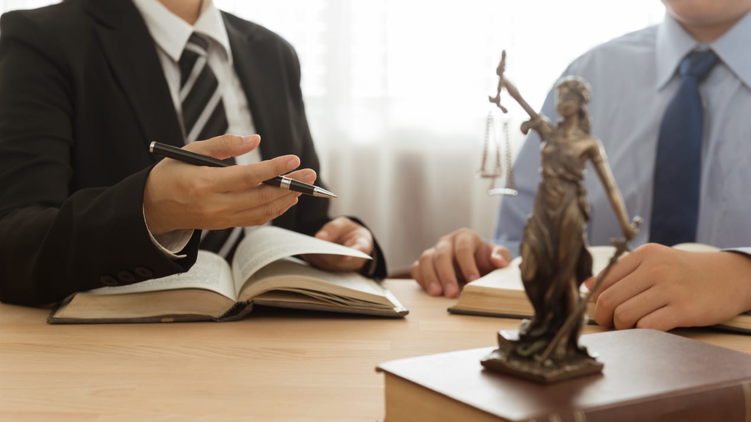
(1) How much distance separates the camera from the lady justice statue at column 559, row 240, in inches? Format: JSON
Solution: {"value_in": 22.7}
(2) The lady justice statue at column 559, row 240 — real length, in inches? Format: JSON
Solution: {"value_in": 6.5}
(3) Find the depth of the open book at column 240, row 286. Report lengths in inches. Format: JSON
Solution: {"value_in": 33.7}
